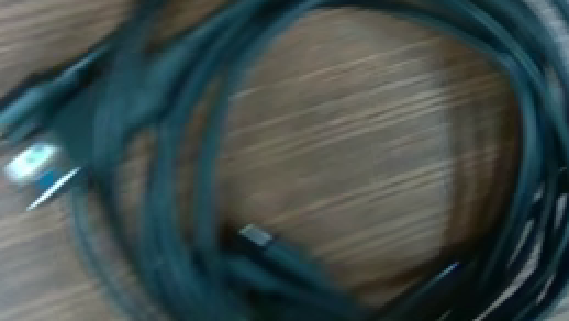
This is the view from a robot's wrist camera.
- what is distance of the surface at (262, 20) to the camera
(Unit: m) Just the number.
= 0.163
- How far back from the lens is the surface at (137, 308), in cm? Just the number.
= 18.4
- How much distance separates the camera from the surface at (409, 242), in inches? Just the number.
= 7.8
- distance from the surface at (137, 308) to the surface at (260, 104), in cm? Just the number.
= 6.0
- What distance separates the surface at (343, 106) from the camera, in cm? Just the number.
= 18.4
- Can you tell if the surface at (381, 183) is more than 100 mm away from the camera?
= Yes.
